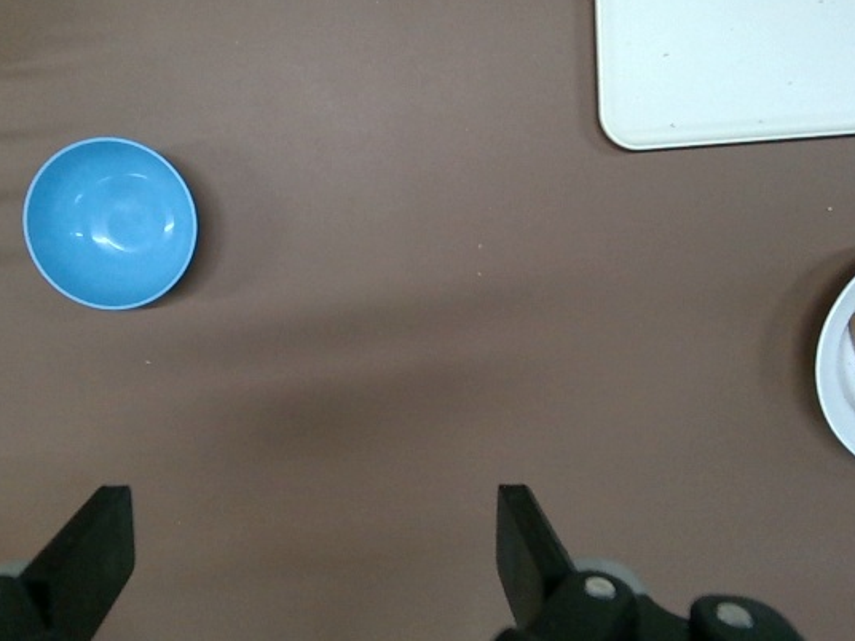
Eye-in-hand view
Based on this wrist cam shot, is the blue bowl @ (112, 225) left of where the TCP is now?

Yes.

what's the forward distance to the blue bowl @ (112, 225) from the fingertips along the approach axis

~36.1 cm.

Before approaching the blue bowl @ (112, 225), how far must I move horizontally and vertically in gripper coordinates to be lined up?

19.5 cm left / 6.4 cm up.

